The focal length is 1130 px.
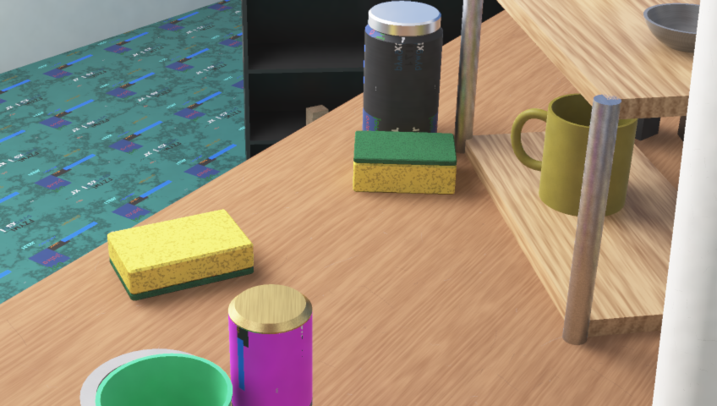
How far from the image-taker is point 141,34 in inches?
135.23

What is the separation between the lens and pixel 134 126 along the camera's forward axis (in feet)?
9.319

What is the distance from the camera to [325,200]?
1.117 meters

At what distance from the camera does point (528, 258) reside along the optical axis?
102.4cm

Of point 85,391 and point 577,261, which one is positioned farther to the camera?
point 577,261

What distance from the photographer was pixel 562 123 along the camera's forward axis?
103.5cm

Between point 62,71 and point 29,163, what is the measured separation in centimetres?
58.4

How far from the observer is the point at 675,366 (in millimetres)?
481

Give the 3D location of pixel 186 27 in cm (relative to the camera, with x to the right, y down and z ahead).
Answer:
(-53.4, -54.5, 349.8)

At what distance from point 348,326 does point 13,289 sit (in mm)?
1406

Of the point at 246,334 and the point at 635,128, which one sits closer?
the point at 246,334

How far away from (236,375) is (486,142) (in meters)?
0.563

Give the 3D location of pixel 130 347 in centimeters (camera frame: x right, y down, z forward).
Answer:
(-18.0, 11.4, 89.2)

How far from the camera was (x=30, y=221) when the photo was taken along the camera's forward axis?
2.402 metres

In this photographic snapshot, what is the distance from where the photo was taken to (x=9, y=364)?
86.9cm

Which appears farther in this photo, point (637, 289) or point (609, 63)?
point (637, 289)

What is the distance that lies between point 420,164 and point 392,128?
3.63 inches
